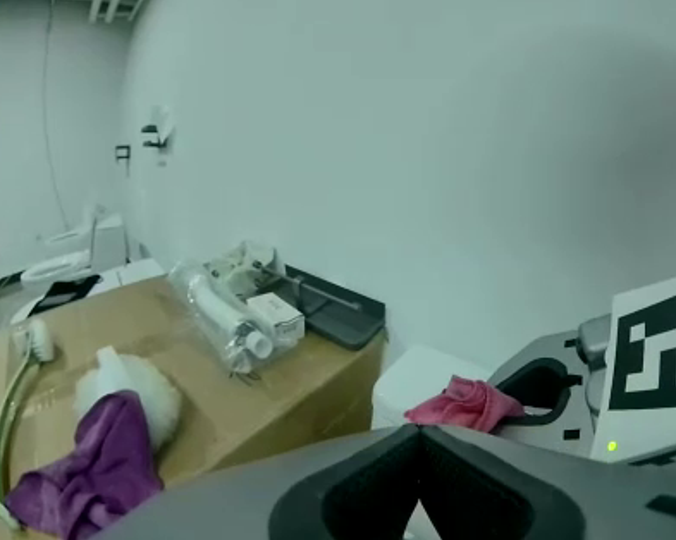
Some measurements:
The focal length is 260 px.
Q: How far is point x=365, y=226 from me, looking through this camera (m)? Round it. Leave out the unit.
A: 0.49
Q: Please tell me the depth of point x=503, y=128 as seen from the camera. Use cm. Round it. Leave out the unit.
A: 30
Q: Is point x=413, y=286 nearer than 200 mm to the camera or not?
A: No.
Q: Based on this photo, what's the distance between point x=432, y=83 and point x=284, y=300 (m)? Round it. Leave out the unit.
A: 0.49
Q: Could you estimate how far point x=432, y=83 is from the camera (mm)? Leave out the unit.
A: 356
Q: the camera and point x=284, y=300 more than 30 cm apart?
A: Yes.
